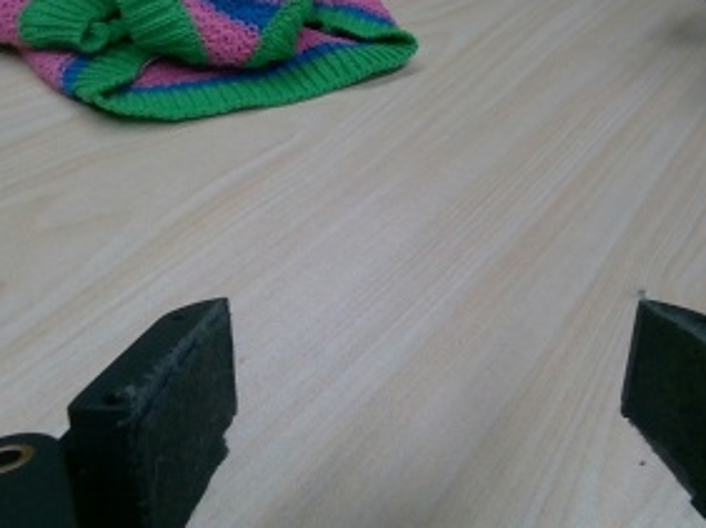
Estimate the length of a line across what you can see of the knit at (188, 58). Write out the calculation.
Physical span ≈ 15.8 cm
Opposite edges: (26, 58), (409, 58)
Apparent span = 409 - 26 = 383 px
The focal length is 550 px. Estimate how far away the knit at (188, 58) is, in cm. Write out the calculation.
Distance = focal length · physical span / apparent span = 550 · 15.8 / 383 = 22.7 cm
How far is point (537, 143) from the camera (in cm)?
24.0
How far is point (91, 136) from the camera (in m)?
0.197
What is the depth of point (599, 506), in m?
0.144
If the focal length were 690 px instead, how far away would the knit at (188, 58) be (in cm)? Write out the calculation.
Distance = focal length · physical span / apparent span = 690 · 15.8 / 383 = 28.5 cm
